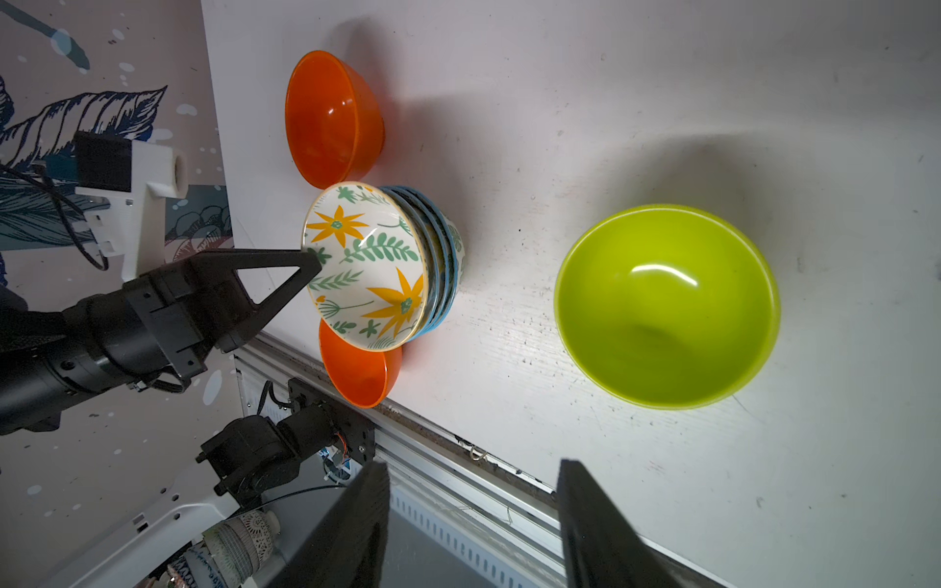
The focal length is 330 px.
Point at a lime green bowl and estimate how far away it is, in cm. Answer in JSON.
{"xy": [668, 303], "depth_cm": 22.2}
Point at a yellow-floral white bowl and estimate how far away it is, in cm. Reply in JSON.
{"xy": [367, 290], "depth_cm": 28.9}
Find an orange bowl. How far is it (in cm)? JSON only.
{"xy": [334, 125], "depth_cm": 34.4}
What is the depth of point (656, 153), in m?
0.22
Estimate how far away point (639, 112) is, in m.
0.22
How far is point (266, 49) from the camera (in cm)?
41.4
